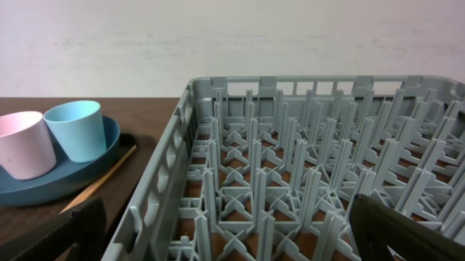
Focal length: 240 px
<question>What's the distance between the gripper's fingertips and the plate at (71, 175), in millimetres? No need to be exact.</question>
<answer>The plate at (71, 175) is 294 millimeters away.</answer>
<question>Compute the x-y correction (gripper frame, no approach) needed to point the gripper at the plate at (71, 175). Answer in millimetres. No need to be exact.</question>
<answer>It's 207 millimeters left and 109 millimeters down in the gripper's frame.</answer>
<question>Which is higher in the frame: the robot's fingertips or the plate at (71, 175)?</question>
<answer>In the frame, the plate at (71, 175) appears higher than the robot's fingertips.</answer>
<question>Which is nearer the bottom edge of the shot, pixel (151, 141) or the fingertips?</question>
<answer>The fingertips are closer to the bottom edge than pixel (151, 141).</answer>
